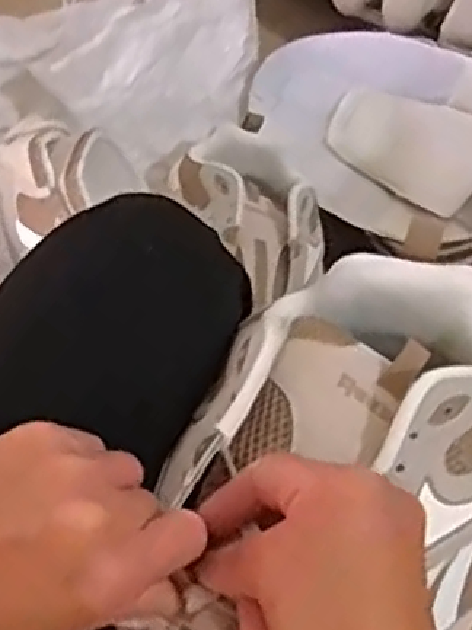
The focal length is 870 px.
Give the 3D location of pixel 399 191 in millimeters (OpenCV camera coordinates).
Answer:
(145, -112, 792)

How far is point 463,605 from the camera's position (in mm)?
372

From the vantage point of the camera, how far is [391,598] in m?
0.265

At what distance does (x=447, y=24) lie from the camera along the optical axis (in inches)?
30.81

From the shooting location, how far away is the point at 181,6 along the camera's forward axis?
2.469 ft

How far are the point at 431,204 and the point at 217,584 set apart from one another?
0.539m

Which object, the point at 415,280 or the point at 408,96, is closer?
the point at 415,280

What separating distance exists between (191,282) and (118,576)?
0.430 ft

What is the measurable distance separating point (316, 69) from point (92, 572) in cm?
61.7

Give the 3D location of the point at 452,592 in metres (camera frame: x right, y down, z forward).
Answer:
(0.086, 0.111, 0.364)

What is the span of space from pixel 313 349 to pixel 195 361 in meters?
0.050

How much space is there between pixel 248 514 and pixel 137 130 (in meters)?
0.510

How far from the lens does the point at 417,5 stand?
0.804 m

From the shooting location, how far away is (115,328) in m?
0.351

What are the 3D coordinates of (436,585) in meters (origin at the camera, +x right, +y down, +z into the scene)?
(0.079, 0.107, 0.359)

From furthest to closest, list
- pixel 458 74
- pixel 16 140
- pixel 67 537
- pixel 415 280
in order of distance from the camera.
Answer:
pixel 458 74, pixel 16 140, pixel 415 280, pixel 67 537

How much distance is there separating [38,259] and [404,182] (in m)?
0.498

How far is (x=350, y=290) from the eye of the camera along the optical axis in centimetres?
39.7

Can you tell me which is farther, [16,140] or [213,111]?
[213,111]

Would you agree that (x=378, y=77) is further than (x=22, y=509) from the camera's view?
Yes

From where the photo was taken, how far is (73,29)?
819 millimetres

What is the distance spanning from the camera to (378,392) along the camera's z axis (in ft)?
1.182

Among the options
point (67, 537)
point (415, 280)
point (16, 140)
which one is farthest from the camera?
point (16, 140)
